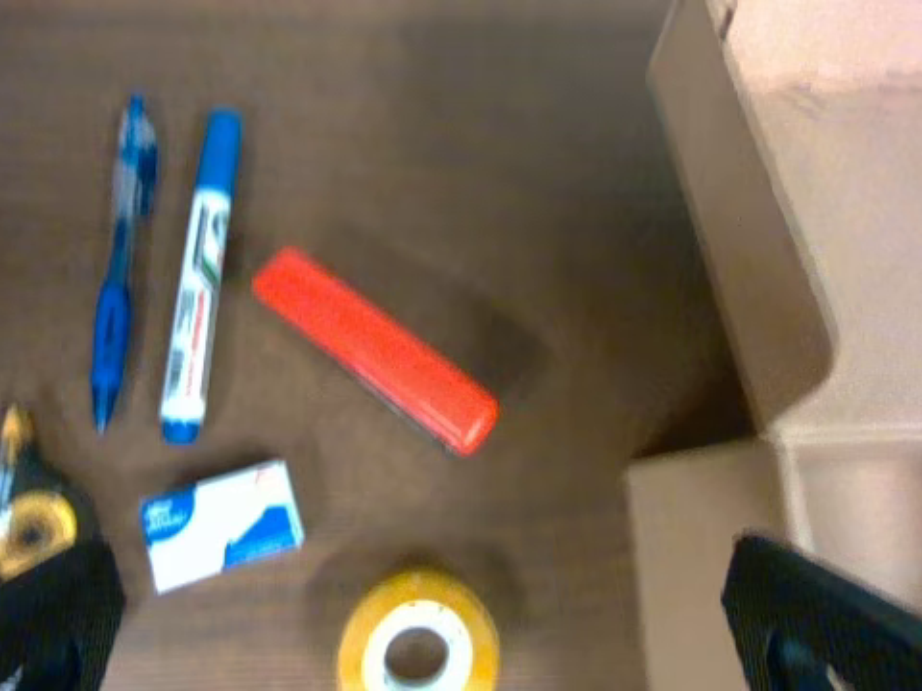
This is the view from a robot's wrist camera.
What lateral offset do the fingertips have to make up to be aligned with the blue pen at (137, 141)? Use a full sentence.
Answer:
The off-center distance of the blue pen at (137, 141) from the gripper centerline is 12.5 centimeters to the left.
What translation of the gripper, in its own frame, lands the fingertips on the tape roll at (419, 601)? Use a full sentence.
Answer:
The fingertips will meet the tape roll at (419, 601) after a gripper-frame move of 0.3 centimeters to the left, 10.4 centimeters down and 8.6 centimeters forward.
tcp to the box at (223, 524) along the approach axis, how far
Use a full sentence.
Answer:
For the fingertips to be even with the box at (223, 524), the arm must advance 10.0 centimeters.
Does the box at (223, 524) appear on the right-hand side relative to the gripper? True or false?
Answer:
false
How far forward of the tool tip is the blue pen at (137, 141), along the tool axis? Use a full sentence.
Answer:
The fingertips would come level with the blue pen at (137, 141) after a forward move of 20.5 centimeters.
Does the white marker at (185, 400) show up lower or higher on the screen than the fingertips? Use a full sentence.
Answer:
The white marker at (185, 400) is higher in the picture.
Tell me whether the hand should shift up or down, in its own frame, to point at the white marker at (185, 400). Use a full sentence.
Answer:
In the end effector's frame, pointing straight at the white marker at (185, 400) requires the gripper to move down.
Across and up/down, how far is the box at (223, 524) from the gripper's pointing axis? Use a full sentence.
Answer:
The sideways and vertical offset from the gripper's axis to the box at (223, 524) is 7.3 centimeters to the left and 8.3 centimeters down.
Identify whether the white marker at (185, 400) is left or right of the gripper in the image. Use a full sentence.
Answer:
Relative to my fingers, the white marker at (185, 400) is on my left.
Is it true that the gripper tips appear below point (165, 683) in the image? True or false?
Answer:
False.
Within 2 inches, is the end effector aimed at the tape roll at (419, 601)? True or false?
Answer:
false
